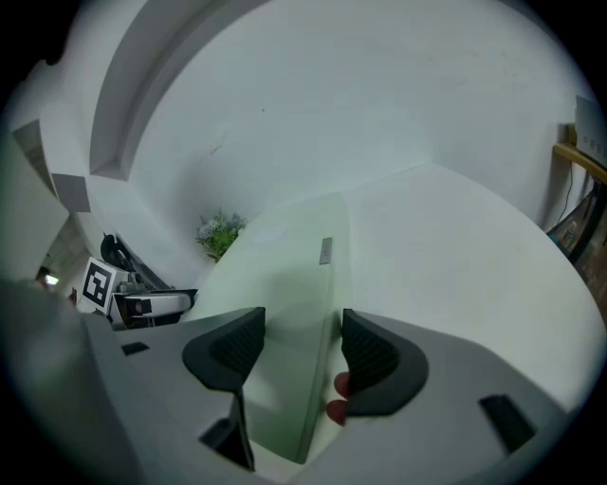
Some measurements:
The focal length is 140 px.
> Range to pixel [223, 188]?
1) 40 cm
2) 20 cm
1)
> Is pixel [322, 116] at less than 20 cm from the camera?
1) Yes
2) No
2)
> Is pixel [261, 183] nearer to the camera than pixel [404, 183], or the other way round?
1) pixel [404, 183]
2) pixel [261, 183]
1)
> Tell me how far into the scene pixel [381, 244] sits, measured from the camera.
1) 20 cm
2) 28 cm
1)
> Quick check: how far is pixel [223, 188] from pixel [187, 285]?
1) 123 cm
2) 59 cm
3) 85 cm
2)
